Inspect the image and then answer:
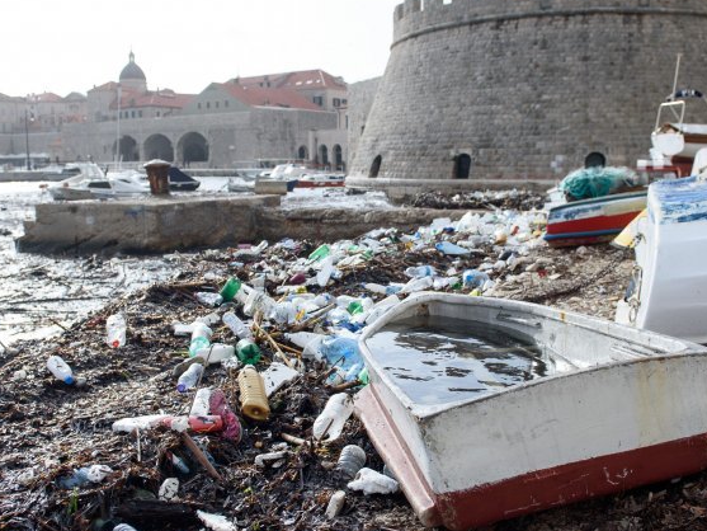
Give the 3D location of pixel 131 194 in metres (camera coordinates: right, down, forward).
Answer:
(-6.83, -2.16, 22.90)

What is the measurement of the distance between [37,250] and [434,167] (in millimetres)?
9415

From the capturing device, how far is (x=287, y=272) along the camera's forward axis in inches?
323

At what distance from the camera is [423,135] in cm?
1851

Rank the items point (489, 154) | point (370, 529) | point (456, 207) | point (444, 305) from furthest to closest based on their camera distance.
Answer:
point (489, 154)
point (456, 207)
point (444, 305)
point (370, 529)

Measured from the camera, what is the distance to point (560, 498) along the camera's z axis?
2604 mm

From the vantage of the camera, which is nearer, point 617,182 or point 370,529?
point 370,529

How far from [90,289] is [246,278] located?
242cm

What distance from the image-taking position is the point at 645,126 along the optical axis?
16556 mm

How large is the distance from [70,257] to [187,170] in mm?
36369

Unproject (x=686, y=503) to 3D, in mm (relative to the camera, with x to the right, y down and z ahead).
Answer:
(1211, 866, 2652)

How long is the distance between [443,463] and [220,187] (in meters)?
26.1

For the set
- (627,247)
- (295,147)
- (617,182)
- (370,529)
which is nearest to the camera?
(370,529)

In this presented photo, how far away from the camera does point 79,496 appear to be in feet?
10.4

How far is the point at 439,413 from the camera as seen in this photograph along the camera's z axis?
8.20ft

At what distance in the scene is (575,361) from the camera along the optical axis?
3.57 meters

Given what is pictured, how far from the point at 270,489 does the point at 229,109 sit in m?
50.9

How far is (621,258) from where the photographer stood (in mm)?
6764

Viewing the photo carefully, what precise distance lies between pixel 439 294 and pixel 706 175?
172cm

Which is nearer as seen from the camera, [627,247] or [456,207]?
[627,247]

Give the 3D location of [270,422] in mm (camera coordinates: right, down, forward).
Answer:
(-449, 855, 4018)

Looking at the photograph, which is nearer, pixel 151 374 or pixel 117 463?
pixel 117 463

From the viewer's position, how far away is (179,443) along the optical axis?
3585mm
